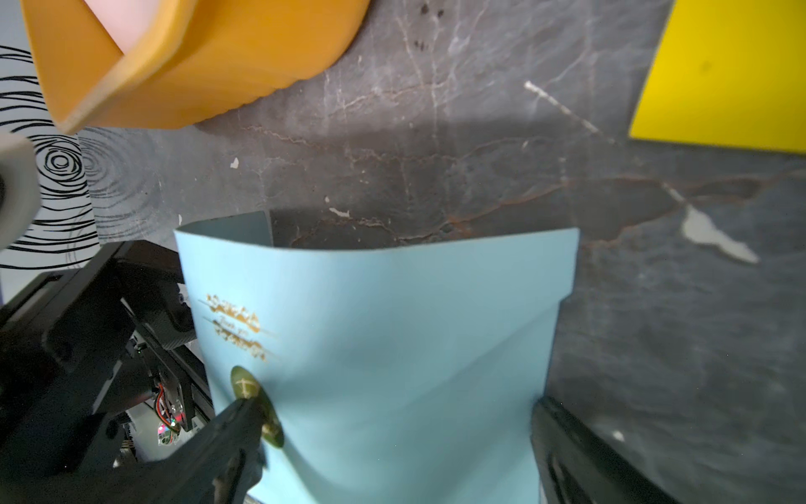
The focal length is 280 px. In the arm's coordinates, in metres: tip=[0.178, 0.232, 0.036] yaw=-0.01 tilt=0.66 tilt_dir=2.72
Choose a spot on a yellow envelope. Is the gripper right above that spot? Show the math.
Yellow envelope: at (726, 82)
Going straight down, the gripper lands at: (438, 366)
Offset right in the picture ~ 0.066 m
Offset up in the picture ~ 0.091 m
Picture right, in the arm's axes = (cos(yaw), sin(yaw)) = (cos(-0.01), sin(-0.01)) = (1.000, -0.010)
Picture up, in the arm's axes = (-sin(yaw), cos(yaw)) = (0.010, 1.000)
Move = offset right * picture right + offset up * picture up = 0.066 * (1.000, -0.010) + 0.091 * (0.010, 1.000) = (0.067, 0.090) m
New position = tip + move = (0.178, 0.232) + (0.067, 0.090) = (0.245, 0.322) m
Distance to move = sqrt(0.067**2 + 0.090**2) = 0.112 m
Lined up (within 0.02 m)? 0.112 >= 0.02, so no
